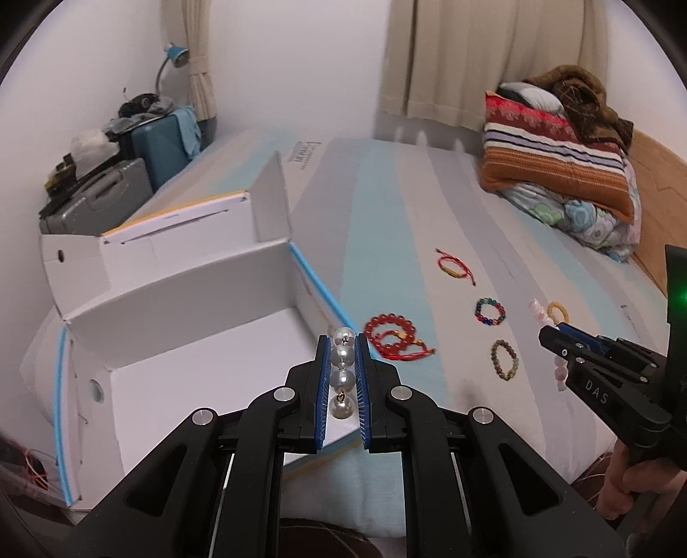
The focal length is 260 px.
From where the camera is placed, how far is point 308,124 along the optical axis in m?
1.119

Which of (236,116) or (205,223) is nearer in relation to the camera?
(205,223)

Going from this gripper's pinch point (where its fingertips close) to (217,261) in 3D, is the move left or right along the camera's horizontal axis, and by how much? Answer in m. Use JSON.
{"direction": "left", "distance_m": 0.147}

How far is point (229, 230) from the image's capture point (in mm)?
499

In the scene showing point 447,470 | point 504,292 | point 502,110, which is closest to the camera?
point 447,470

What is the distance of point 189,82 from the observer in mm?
831

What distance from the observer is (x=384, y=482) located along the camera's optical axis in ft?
0.752

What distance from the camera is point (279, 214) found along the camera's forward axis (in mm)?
351

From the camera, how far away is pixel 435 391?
1.016 feet

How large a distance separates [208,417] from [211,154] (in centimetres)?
115.2

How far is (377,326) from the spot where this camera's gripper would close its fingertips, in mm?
258

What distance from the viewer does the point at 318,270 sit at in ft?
1.556

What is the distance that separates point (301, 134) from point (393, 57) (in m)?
0.569

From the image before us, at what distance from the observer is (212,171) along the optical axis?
2.711ft

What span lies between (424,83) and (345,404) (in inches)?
48.42

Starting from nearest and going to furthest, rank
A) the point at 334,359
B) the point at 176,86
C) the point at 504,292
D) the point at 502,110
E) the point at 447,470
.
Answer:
the point at 447,470 < the point at 334,359 < the point at 504,292 < the point at 502,110 < the point at 176,86

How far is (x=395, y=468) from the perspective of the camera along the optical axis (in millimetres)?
240

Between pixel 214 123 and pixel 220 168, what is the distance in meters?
0.530

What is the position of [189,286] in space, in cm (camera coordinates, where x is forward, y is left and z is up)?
(28.4, 18.5, -0.5)

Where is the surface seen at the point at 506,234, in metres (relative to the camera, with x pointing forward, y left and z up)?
(0.651, -0.481, 0.138)

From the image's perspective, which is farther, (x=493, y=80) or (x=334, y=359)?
(x=493, y=80)

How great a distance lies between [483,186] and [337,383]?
1.043m

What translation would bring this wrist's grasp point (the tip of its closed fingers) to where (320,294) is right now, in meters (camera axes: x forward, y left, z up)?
(0.144, 0.022, 0.022)

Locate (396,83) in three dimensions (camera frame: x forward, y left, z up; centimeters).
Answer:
(87.4, -23.5, 84.7)

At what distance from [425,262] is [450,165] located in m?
0.740

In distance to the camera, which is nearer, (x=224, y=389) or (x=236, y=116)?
(x=224, y=389)

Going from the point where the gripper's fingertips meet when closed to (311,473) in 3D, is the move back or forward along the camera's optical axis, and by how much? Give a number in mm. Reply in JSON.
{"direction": "forward", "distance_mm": 103}
